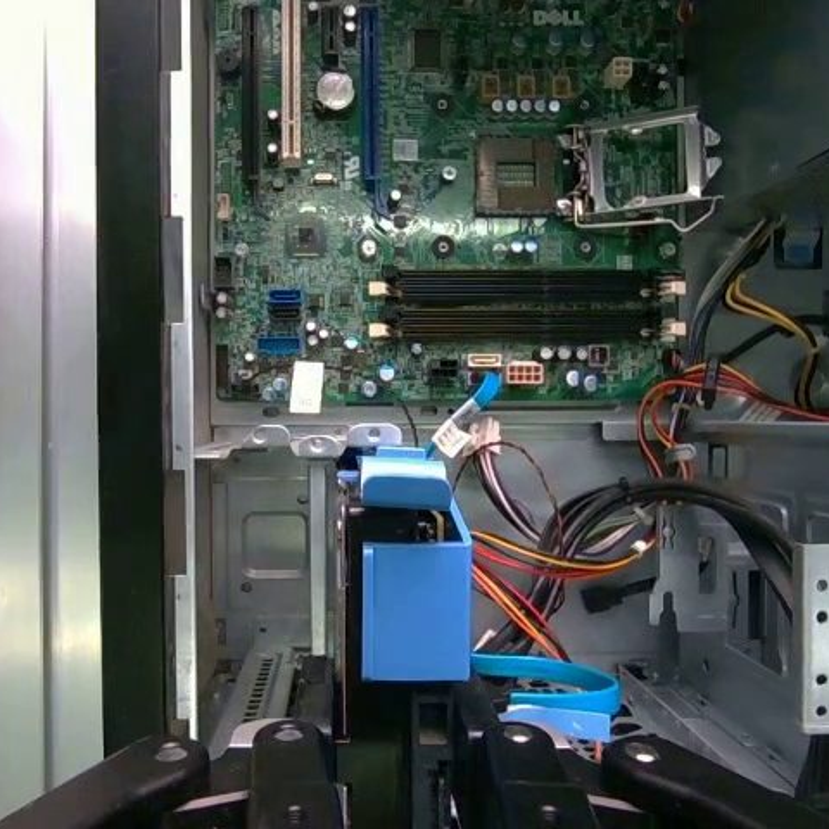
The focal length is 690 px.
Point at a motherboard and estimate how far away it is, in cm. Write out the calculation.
Position in the image: (415, 242)
Edge pixels: (215, 202), (672, 202)
Span in pixels = 672 - 215 = 457 px
True span ~ 23.1 cm
Distance = focal length * true span / span in pixels = 690 * 23.1 / 457 = 34.9 cm
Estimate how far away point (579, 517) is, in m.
0.324
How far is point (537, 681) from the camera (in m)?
0.264
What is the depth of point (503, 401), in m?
0.360
